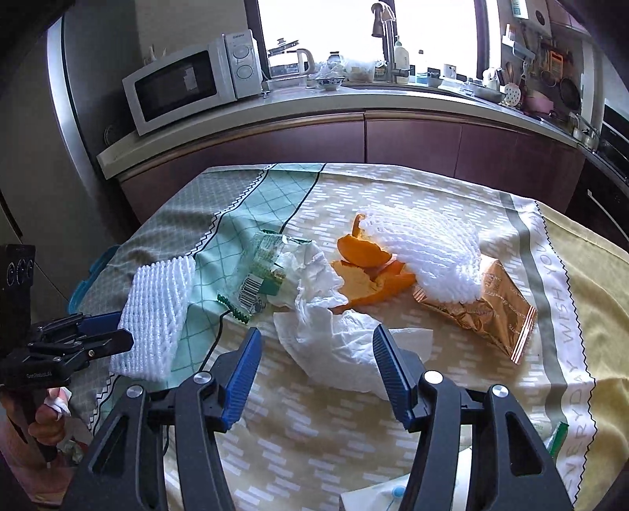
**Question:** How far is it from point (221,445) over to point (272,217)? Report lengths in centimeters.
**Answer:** approximately 23.6 cm

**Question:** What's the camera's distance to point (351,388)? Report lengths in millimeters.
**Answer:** approximately 135 mm

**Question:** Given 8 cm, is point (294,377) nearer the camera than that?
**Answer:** no

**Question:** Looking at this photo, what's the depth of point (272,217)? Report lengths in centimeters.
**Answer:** approximately 27.4 cm

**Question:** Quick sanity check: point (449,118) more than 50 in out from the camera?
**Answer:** no

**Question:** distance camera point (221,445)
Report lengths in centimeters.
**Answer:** approximately 12.0 cm

